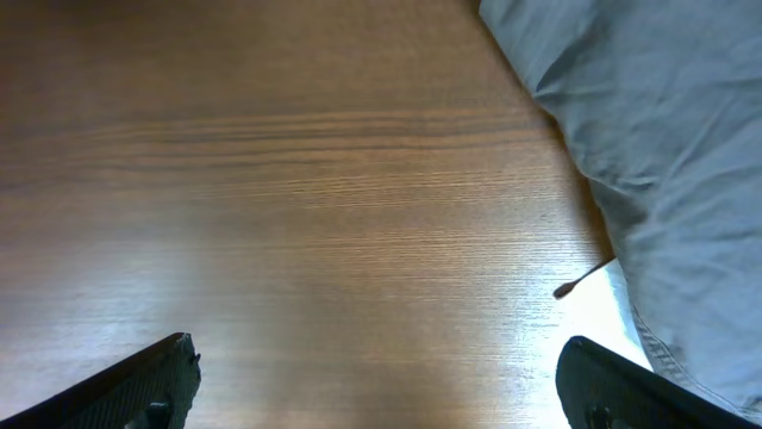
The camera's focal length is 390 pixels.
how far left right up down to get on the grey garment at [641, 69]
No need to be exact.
right: 14 cm; up: 6 cm
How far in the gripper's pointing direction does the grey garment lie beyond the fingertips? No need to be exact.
15 cm
